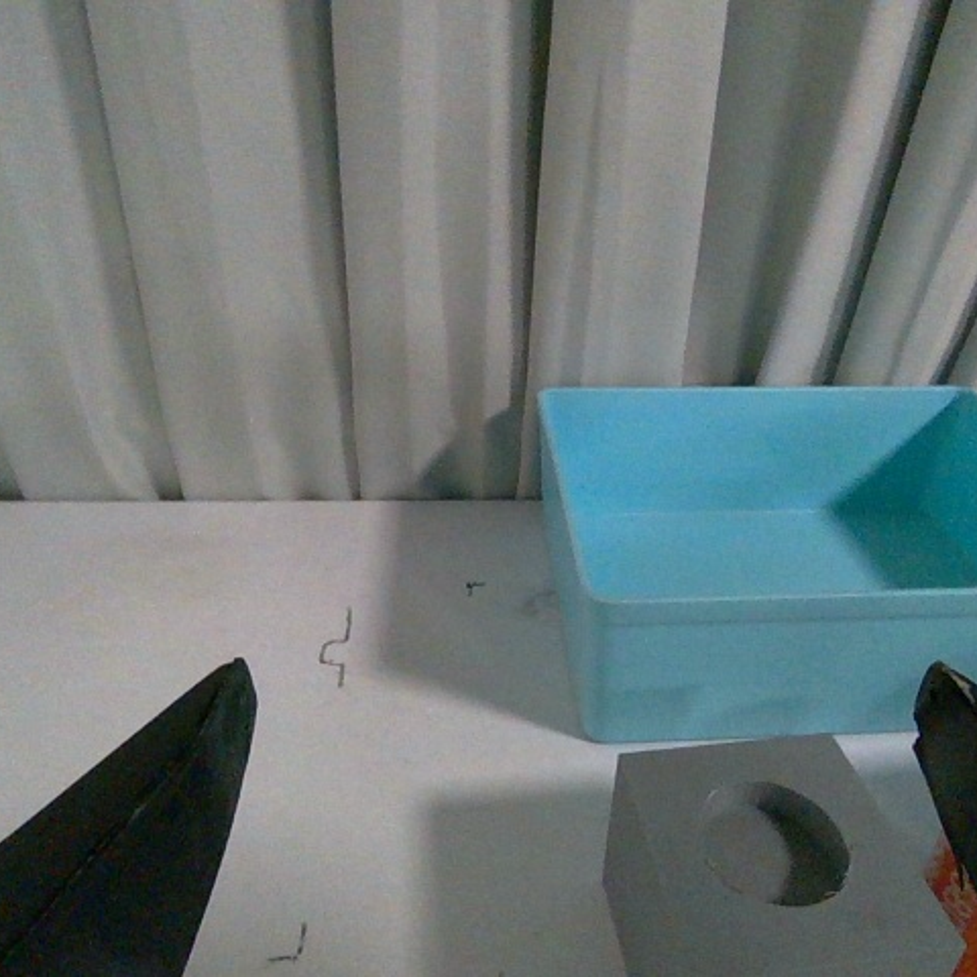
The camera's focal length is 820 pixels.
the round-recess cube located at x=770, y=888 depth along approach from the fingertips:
0.099 meters
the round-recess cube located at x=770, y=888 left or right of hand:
right
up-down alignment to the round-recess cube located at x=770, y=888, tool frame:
down by 0.189 meters
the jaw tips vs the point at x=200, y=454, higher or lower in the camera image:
lower
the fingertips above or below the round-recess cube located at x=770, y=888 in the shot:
above
